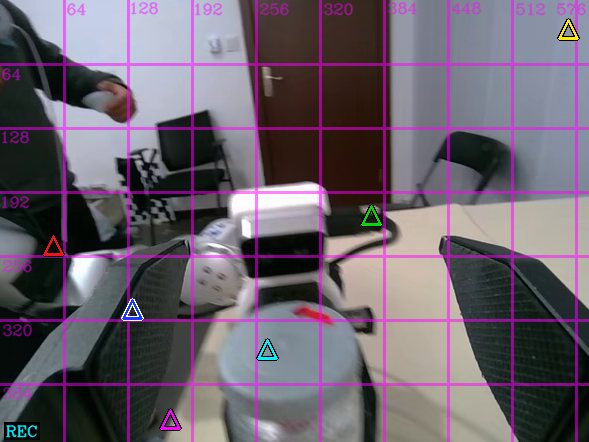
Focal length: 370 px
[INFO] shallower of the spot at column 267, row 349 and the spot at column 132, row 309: The spot at column 132, row 309.
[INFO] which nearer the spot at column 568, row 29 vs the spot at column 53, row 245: The spot at column 53, row 245.
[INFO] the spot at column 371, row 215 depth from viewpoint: 20.0 cm.
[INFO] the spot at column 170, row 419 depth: 31.9 cm.
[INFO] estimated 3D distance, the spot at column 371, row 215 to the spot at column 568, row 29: 105.0 cm.
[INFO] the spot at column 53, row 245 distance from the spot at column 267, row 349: 28.2 cm.
